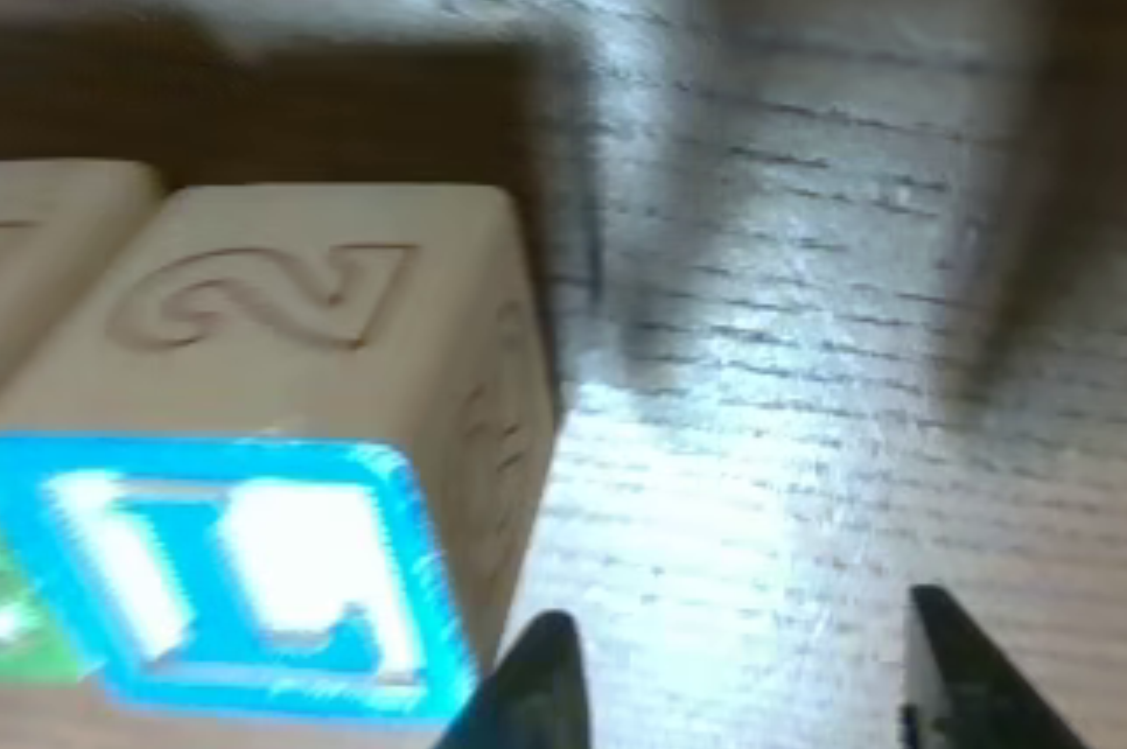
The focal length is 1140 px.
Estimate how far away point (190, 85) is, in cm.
9.2
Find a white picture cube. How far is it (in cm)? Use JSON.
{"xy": [257, 456], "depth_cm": 7.3}
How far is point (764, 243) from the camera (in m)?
0.10
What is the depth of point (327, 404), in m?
0.07
